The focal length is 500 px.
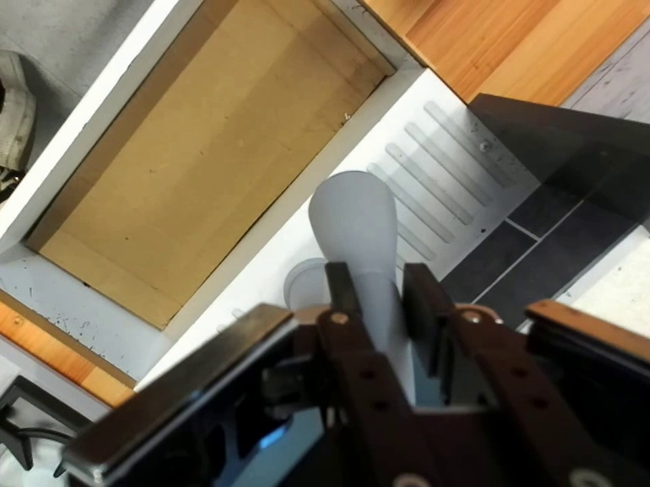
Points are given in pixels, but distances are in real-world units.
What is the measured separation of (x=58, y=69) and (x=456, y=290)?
0.784m

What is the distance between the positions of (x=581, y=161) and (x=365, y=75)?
0.218m

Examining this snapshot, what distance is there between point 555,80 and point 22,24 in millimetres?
832

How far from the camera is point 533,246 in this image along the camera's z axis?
1.062 ft

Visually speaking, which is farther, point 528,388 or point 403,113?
point 403,113

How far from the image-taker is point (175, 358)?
0.388m

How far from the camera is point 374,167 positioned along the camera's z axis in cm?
34.8

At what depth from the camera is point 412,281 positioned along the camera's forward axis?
0.506ft

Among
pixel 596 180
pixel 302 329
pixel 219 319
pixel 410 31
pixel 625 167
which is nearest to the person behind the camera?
pixel 302 329

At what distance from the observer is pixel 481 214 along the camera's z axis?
0.363m

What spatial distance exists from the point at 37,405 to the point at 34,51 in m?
0.676

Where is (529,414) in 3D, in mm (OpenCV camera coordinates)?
(35, 29, 87)

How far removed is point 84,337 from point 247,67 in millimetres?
261

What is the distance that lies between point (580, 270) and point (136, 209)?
0.352m

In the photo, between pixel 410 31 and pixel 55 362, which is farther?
pixel 55 362

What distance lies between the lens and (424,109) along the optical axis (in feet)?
1.106

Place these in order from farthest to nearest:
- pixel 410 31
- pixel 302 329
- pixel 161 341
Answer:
1. pixel 161 341
2. pixel 410 31
3. pixel 302 329

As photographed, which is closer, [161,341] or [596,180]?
[596,180]

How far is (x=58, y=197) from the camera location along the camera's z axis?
425mm

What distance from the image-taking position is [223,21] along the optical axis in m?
0.392

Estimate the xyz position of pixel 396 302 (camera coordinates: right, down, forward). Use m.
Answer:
(0.023, 0.019, 0.162)

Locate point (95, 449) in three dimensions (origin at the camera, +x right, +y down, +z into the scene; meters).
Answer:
(-0.038, 0.034, 0.081)

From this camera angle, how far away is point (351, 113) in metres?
0.436
